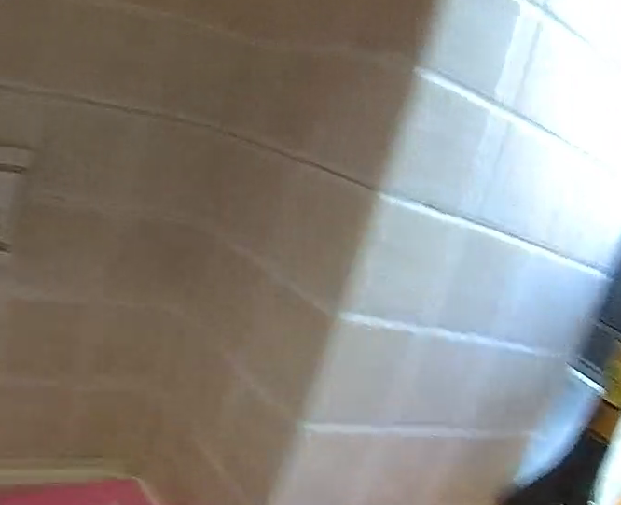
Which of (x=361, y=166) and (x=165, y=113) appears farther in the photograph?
(x=165, y=113)

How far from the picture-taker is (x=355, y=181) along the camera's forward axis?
0.421 m

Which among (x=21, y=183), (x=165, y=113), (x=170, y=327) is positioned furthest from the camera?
(x=170, y=327)

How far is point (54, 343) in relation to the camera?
1.724 feet

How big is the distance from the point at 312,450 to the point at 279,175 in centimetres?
18.8

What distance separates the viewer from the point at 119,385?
1.873 feet

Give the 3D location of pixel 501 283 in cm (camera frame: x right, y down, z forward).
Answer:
(13.5, 1.7, 48.2)

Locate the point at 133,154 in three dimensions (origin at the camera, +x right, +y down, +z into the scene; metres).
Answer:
(-0.130, -0.077, 0.515)

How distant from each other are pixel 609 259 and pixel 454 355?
179mm

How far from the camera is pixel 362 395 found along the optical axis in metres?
0.447

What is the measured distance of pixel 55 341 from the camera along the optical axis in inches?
20.66

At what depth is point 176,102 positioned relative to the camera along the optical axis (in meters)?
0.521

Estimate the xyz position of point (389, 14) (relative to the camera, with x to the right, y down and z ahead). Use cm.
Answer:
(5.2, -14.9, 41.5)

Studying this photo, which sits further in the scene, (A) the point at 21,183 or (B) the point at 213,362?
(B) the point at 213,362

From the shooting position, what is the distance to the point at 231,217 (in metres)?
0.527

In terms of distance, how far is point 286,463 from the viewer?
43.5 cm

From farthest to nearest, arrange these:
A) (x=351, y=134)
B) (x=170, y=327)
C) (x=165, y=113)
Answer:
1. (x=170, y=327)
2. (x=165, y=113)
3. (x=351, y=134)

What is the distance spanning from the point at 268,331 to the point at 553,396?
0.271m

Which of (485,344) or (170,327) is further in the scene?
(170,327)

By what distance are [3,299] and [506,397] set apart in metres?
0.400

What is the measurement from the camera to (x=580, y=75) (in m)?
0.458

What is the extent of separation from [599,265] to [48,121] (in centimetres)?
43.7

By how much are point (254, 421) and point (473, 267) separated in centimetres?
18.3
